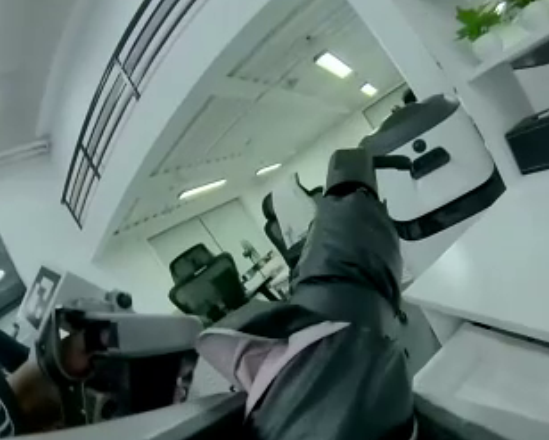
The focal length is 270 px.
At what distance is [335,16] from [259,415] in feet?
11.47

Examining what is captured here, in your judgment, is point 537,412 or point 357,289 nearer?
point 357,289

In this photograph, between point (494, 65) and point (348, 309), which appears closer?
point (348, 309)

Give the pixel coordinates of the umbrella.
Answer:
(337, 330)

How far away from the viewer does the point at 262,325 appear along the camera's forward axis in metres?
0.10

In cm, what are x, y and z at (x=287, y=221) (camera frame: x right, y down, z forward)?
(8.0, 1.0, 165.8)

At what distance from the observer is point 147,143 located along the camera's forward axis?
285.5 cm

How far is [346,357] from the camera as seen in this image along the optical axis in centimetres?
8.4

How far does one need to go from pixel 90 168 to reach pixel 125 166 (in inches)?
44.44

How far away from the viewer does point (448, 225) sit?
92.8 centimetres

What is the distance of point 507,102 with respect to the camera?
17.37 inches

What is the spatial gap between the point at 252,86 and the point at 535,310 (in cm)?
342.7

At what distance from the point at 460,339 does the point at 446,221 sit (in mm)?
720

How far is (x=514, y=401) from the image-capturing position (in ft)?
0.64

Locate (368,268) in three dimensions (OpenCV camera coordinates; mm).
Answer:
(40, 20, 110)

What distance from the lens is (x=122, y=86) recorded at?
296.4cm

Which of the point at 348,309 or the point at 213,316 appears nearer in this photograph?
the point at 348,309

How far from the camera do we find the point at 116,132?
3257mm
